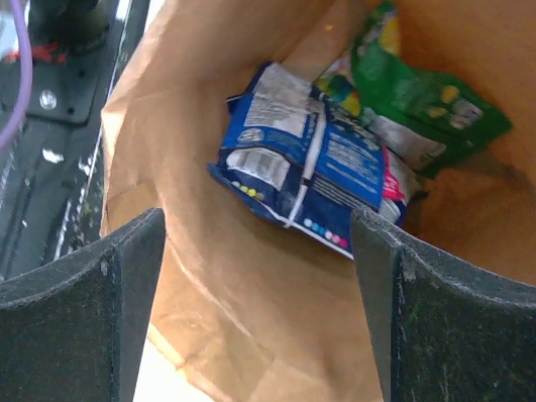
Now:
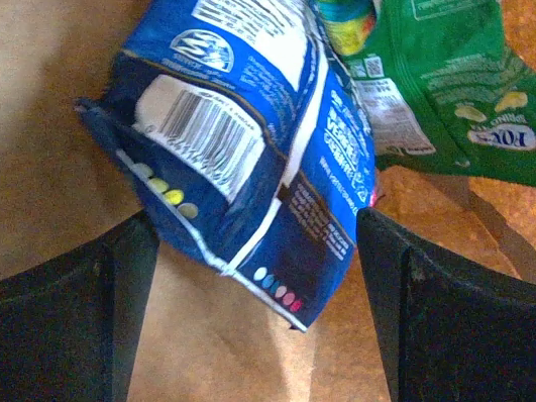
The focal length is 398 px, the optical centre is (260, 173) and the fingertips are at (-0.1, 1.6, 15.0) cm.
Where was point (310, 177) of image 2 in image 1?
[323, 173]
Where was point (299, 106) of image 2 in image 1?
[306, 143]
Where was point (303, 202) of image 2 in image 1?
[323, 186]
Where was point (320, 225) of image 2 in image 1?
[341, 197]
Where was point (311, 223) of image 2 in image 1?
[333, 196]
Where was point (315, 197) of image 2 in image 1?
[331, 183]
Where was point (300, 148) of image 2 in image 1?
[311, 161]
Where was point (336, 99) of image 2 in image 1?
[335, 136]
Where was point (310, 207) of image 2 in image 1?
[329, 188]
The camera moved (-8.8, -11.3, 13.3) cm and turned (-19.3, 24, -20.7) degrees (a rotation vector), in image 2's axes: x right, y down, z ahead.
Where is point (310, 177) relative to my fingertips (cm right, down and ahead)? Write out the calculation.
In image 1: (323, 173)
Lens distortion: small
With the camera's turn undone = (323, 173) rotated by (19.3, -24, 20.7) degrees = (176, 26)
Parallax in y = 26 − 177 = -151 px
Pixels from centre = 26 − 173 = -147 px
Depth = (focal length × move down − pixels from centre × move ahead) ÷ parallax = (398 × (-11.3) − (-147) × 13.3) ÷ (-151) = (-4497.4 − (-1955.1)) ÷ (-151) = -2542.3 ÷ (-151) = 16.8 cm
Right of the camera = (x − centre x) × depth ÷ focal length = (310 − 260) × 16.8 ÷ 398 = 2.1 cm
Down from the camera = (y − centre y) × depth ÷ focal length = (177 − 173) × 16.8 ÷ 398 = 0.2 cm
From the fingertips = (right, down, depth) − fingertips = (2.1, 0.2, 16.8) − (-0.1, 1.6, 15.0) = (2.2, -1.4, 1.8) cm
If I closed now, would that point be between the fingertips? no
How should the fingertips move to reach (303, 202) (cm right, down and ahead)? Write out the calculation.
In image 1: (323, 186)
Lens distortion: small
With the camera's turn undone = (323, 186) rotated by (19.3, -24, 20.7) degrees = (171, 39)
Parallax in y = 39 − 202 = -163 px
Pixels from centre = 39 − 173 = -134 px
Depth = (focal length × move down − pixels from centre × move ahead) ÷ parallax = (398 × (-11.3) − (-134) × 13.3) ÷ (-163) = (-4497.4 − (-1782.2)) ÷ (-163) = -2715.2 ÷ (-163) = 16.7 cm
Right of the camera = (x − centre x) × depth ÷ focal length = (303 − 260) × 16.7 ÷ 398 = 1.8 cm
Down from the camera = (y − centre y) × depth ÷ focal length = (202 − 173) × 16.7 ÷ 398 = 1.2 cm
From the fingertips = (right, down, depth) − fingertips = (1.8, 1.2, 16.7) − (-0.1, 1.6, 15.0) = (1.9, -0.4, 1.7) cm
If I closed now, would that point be between the fingertips? maybe
